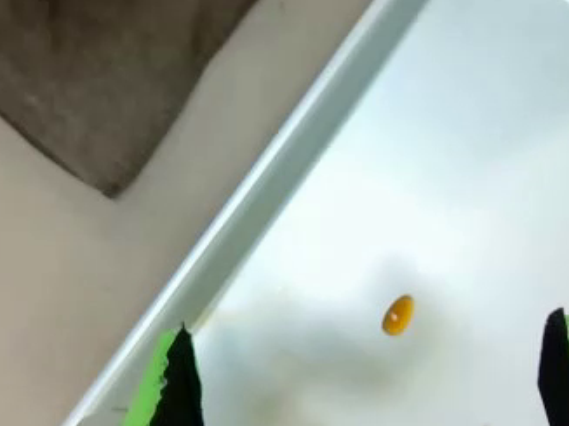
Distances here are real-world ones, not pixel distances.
Between the spot at pixel (390, 190) and the spot at pixel (357, 319), what's the distance?
=> About 5 cm, straight-line.
Estimate the camera's range to the spot at pixel (357, 319).
=> It's 25 cm away.
Quick sanity check: the spot at pixel (390, 190) more than 45 cm out from the camera? True or false?
=> false
Find the depth of the spot at pixel (279, 195).
=> Roughly 24 cm from the viewpoint.
Please give distance of the spot at pixel (11, 199) from the spot at pixel (87, 70).
=> approx 6 cm
What distance separates the spot at pixel (220, 374) from the camera?
=> That's 24 cm.
Where along the depth axis is the spot at pixel (524, 336), counting from the camera?
=> Maybe 25 cm.
